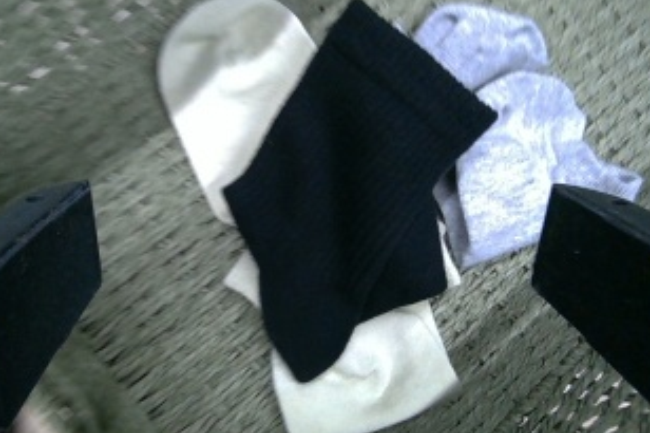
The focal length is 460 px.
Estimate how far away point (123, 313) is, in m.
0.205
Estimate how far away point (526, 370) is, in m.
0.216
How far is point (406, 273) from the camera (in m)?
0.177
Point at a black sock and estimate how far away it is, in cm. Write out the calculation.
Pixel: (378, 121)
Edge pixels: (270, 335), (444, 72)
Size in pixels = sqrt((444 - 270)^2 + (335 - 72)^2) = 315 px
Physical size ≈ 12.5 cm
Depth = focal length * physical size / size in pixels = 460 * 12.5 / 315 = 18.3 cm
